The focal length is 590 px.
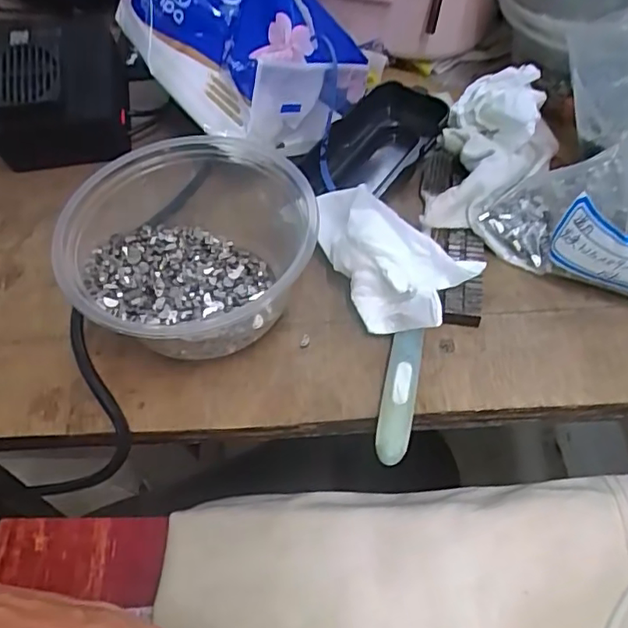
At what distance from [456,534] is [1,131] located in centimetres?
32.1

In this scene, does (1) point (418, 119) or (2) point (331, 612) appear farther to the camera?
(1) point (418, 119)

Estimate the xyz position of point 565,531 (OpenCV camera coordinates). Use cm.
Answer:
(11.3, 9.8, 26.6)

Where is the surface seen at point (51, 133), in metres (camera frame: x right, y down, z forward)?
(-0.147, -0.101, 0.332)

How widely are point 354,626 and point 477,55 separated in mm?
354

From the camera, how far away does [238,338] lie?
262 mm

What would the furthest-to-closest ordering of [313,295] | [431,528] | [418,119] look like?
[418,119] → [313,295] → [431,528]

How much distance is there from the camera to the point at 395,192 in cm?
33.9

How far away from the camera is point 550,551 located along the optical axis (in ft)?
0.860

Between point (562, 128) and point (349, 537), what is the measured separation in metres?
0.259

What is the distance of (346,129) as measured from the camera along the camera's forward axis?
1.134ft

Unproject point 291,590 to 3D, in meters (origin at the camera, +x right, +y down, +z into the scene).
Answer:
(-0.009, 0.117, 0.252)

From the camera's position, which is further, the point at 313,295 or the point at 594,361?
the point at 313,295

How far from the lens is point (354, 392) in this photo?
0.275 metres

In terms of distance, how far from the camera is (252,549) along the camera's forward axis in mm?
266

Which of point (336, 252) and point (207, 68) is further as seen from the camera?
point (207, 68)

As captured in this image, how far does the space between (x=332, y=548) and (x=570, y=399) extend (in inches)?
4.93

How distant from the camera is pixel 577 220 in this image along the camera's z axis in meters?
0.270

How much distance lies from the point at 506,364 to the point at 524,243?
0.065 meters

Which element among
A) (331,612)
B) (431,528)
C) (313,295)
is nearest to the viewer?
(331,612)

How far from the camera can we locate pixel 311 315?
299mm

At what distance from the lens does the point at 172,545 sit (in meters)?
0.272

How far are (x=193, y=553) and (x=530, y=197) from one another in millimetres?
240
